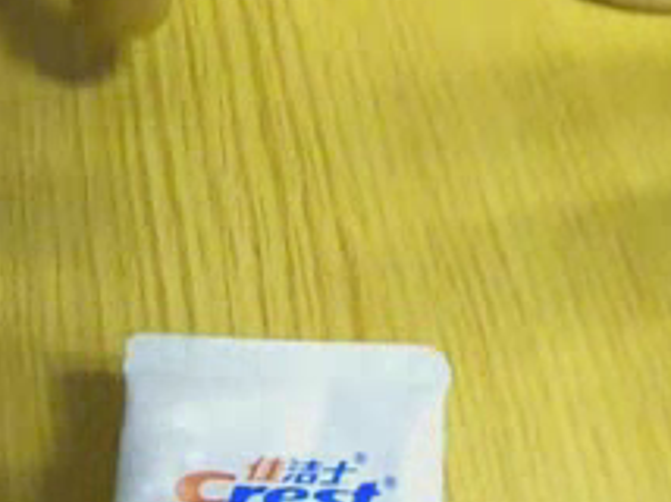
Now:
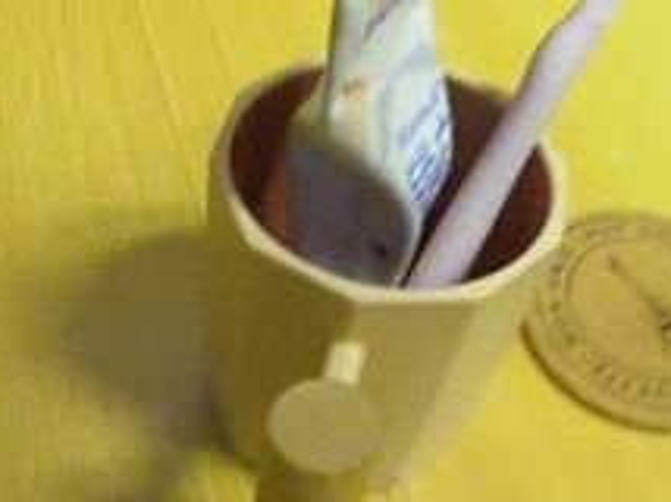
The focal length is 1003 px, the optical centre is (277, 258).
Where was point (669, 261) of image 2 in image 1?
out of view
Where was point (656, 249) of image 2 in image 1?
out of view
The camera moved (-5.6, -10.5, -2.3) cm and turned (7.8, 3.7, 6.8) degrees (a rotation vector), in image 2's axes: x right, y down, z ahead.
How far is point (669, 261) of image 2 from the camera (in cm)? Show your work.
Match in image 1: out of view, so can't triangulate
Estimated depth ≈ 32.6 cm
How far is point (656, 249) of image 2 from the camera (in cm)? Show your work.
Match in image 1: out of view, so can't triangulate
Estimated depth ≈ 32.9 cm
